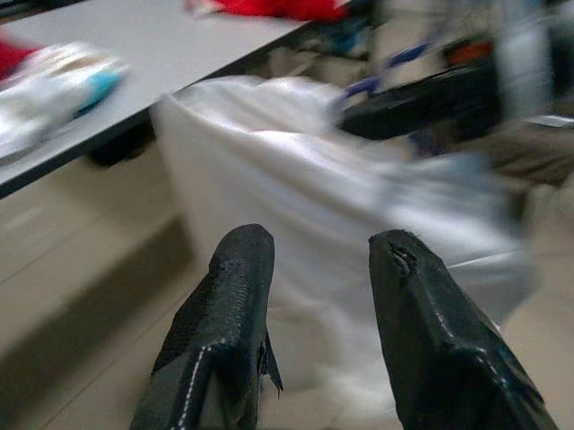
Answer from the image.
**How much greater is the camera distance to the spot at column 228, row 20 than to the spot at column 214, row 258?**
722 mm

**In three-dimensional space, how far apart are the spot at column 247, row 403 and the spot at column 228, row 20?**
887 mm

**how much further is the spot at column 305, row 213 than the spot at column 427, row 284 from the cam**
200 mm

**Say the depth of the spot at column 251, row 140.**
270 mm

